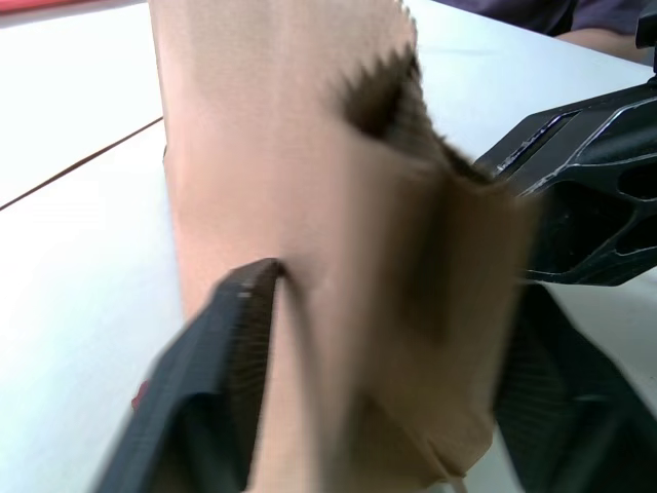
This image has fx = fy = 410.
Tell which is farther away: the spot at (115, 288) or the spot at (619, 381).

the spot at (115, 288)

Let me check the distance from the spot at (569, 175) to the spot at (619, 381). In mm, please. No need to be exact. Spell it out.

thirty-nine millimetres

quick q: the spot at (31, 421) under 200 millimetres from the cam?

yes

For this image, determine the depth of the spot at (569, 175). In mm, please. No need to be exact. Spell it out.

seventy-nine millimetres

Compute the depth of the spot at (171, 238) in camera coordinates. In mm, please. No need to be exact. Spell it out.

two hundred five millimetres

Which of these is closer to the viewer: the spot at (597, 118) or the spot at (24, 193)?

the spot at (597, 118)

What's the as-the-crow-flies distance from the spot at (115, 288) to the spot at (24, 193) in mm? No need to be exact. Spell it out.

ninety-one millimetres

